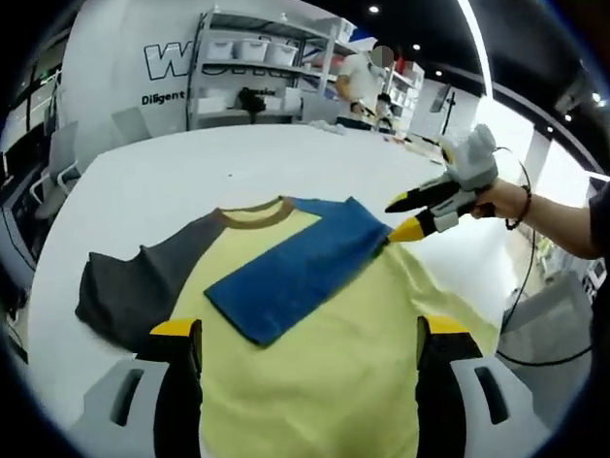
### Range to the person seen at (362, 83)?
128.3 centimetres

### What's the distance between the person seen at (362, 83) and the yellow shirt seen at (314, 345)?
173.2 centimetres

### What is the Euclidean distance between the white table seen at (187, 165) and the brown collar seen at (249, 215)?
29.1 centimetres

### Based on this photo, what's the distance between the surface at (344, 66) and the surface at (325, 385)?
189.3 centimetres

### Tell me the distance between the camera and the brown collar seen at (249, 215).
30.9 centimetres

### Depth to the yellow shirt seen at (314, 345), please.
16.9 centimetres

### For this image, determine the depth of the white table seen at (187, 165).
44.6 centimetres

